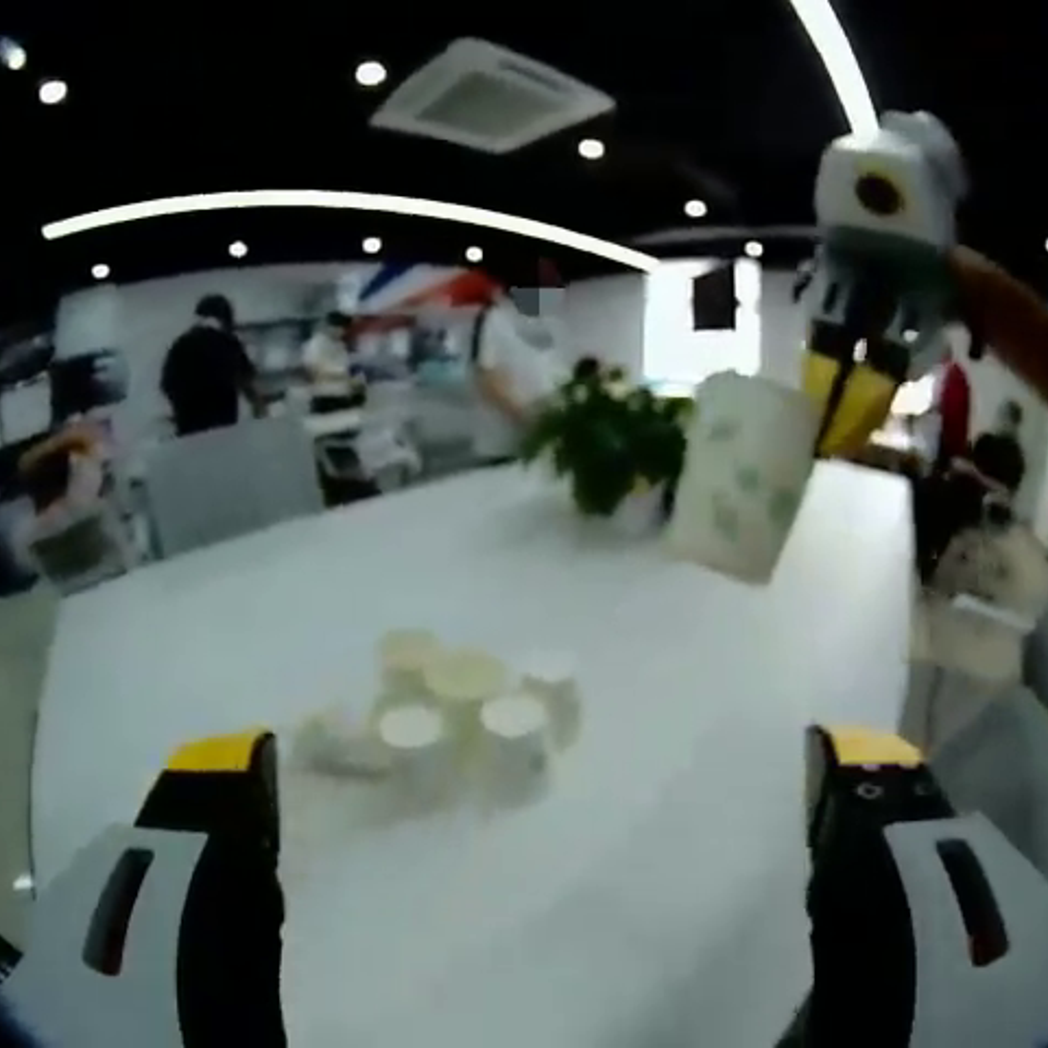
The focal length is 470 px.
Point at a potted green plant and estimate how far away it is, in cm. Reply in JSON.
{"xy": [610, 439], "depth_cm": 76.2}
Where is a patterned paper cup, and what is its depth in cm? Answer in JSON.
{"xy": [739, 472], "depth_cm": 17.5}
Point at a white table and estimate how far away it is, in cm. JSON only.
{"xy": [660, 830], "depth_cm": 31.3}
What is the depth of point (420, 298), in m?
4.799
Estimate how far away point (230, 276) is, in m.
3.457
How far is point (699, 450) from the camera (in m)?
0.187
